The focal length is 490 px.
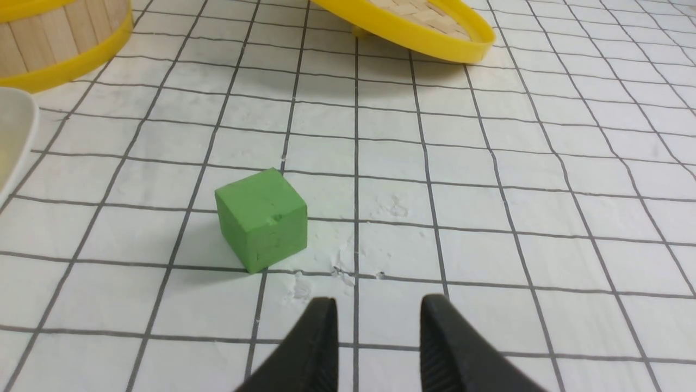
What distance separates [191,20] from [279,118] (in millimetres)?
167

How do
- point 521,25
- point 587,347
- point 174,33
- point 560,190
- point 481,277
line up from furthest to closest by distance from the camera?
1. point 521,25
2. point 174,33
3. point 560,190
4. point 481,277
5. point 587,347

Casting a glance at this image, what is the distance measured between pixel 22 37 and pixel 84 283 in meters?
0.19

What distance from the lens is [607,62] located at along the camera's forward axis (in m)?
0.46

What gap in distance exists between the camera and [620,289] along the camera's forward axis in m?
0.27

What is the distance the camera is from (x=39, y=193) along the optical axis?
11.08 inches

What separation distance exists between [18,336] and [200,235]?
92 mm

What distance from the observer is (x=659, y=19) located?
1.791ft

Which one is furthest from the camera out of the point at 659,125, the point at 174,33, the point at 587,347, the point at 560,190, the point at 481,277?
the point at 174,33

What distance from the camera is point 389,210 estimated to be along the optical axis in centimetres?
29.7

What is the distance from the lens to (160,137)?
32.5 centimetres

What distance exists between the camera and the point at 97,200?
0.28 meters

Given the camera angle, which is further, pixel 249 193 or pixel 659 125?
pixel 659 125

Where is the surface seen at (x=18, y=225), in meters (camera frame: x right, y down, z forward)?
(-0.181, 0.011, 0.264)

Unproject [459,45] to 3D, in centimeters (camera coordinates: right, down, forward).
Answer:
(7.4, -11.7, 36.3)

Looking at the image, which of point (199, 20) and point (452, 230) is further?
point (199, 20)

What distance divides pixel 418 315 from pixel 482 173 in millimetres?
124

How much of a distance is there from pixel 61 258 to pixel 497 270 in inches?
8.95

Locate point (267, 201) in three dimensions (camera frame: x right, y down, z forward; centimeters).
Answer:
(-4.5, -0.2, 24.3)

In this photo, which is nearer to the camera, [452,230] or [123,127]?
[452,230]

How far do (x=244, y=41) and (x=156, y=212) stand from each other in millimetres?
208

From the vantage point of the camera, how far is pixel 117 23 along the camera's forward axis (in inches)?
15.39

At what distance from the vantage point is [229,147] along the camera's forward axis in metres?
0.33
